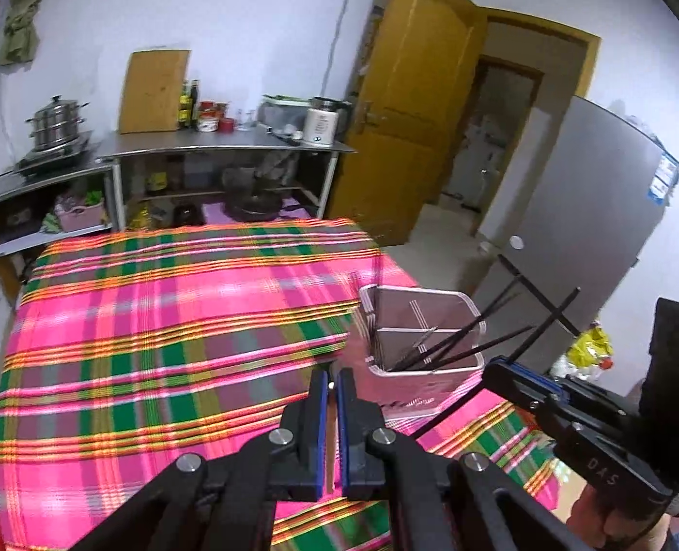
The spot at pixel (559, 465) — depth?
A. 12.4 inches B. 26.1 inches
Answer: A. 12.4 inches
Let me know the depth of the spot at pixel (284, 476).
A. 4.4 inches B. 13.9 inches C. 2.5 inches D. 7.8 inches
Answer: C. 2.5 inches
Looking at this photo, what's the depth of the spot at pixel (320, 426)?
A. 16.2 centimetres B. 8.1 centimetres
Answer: B. 8.1 centimetres
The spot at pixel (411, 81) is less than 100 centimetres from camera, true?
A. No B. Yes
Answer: A. No
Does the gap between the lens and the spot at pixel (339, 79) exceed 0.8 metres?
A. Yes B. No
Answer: A. Yes
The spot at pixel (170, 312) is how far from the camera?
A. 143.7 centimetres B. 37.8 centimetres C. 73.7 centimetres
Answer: B. 37.8 centimetres
